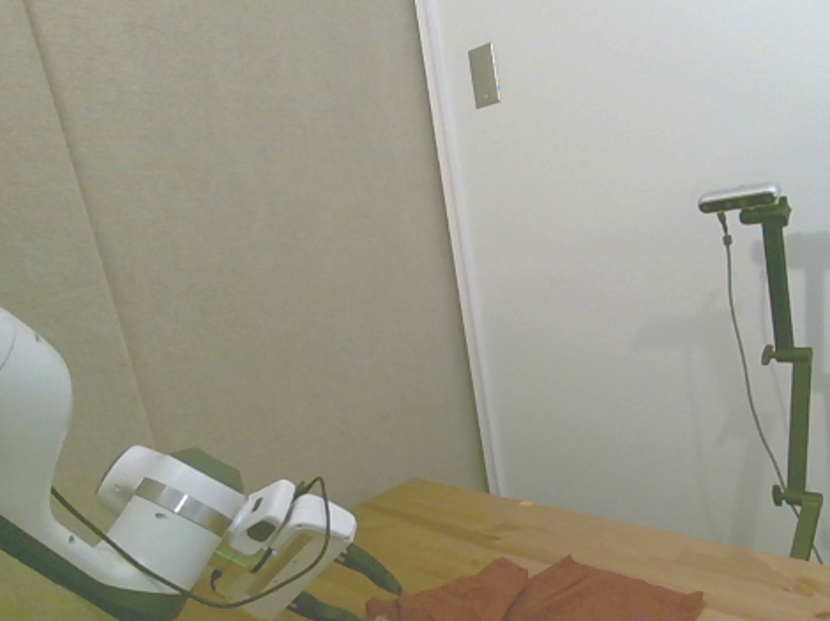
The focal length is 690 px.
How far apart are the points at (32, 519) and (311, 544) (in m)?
0.30
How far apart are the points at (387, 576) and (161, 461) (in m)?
0.30
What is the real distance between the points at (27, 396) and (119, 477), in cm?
23.9
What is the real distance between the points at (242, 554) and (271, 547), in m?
0.03
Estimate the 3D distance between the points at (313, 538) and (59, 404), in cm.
33.1
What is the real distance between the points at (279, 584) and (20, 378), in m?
0.42
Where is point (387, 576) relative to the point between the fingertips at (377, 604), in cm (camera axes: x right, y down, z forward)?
1.8, -4.3, -2.5
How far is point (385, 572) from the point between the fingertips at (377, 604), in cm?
5.5
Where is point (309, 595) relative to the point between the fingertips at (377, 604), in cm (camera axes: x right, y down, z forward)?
-8.3, -1.4, -1.1
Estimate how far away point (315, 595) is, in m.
0.88
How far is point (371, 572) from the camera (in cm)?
84.3
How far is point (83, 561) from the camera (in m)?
0.59
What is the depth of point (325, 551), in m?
0.81
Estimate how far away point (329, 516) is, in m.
0.79
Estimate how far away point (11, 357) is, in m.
0.49
